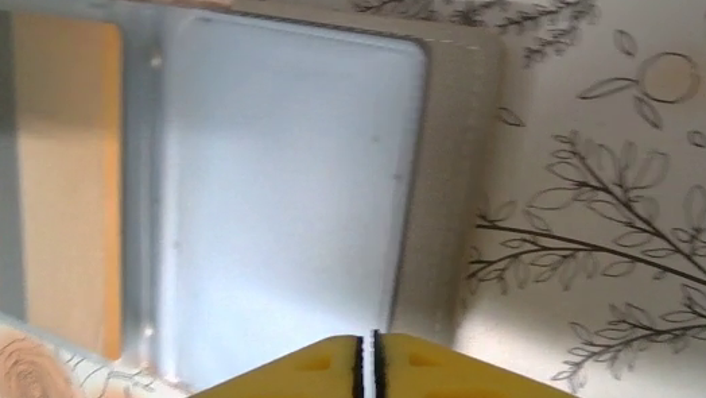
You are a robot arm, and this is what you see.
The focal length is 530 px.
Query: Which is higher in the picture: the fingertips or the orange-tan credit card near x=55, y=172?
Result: the orange-tan credit card near x=55, y=172
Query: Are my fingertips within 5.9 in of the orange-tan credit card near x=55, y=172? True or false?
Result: true
